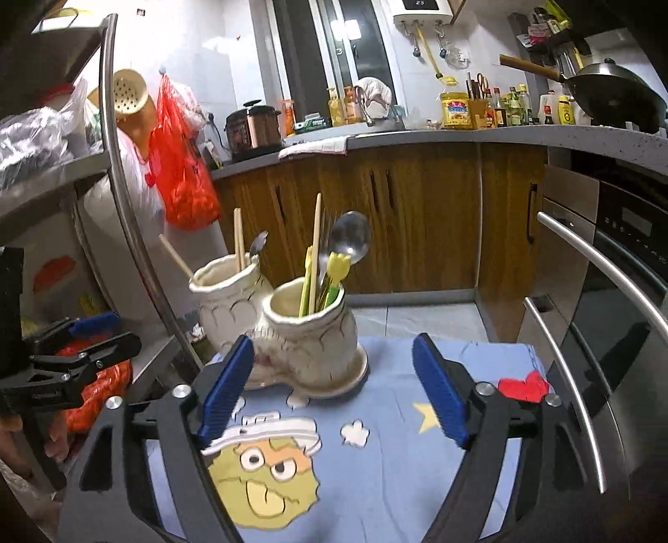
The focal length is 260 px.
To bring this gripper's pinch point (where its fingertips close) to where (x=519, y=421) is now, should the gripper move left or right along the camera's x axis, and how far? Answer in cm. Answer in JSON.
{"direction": "right", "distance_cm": 5.7}

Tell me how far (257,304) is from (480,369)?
10.35 inches

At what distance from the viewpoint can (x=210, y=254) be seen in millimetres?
1141

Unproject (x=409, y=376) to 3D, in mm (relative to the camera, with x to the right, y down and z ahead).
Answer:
(90, 117, 268)

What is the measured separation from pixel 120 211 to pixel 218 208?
0.599 meters

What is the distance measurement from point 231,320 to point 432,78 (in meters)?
1.587

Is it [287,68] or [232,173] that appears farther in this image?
[287,68]

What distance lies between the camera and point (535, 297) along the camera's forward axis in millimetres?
492

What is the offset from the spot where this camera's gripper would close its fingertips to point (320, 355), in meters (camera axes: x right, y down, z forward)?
(-0.011, 0.039, 0.101)

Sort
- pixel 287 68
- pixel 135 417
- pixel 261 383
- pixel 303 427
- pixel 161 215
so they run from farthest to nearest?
pixel 287 68 → pixel 161 215 → pixel 261 383 → pixel 303 427 → pixel 135 417

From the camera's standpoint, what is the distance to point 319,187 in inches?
39.94

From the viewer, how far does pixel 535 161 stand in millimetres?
408

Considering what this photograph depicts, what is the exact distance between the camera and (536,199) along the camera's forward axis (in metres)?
0.445

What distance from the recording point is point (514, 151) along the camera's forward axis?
1.643ft

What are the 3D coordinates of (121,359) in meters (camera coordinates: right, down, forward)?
(-0.149, 0.061, 0.130)

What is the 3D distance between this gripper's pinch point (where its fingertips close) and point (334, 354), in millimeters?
116

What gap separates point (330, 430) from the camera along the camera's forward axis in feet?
0.759

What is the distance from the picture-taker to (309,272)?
27.8 cm

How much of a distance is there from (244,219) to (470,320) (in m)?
1.156

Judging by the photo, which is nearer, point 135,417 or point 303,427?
point 135,417

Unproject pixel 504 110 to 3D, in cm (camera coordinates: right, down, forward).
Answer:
(80.1, -75.5, 79.5)

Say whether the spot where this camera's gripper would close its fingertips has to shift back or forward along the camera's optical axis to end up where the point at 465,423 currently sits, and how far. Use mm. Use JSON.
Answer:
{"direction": "back", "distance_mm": 72}

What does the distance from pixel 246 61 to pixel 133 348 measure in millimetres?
1708

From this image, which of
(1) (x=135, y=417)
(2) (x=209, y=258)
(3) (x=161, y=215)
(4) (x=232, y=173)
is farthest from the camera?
(2) (x=209, y=258)

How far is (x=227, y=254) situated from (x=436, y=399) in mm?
1332

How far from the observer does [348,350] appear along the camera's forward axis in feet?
0.823

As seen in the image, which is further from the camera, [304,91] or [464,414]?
[304,91]
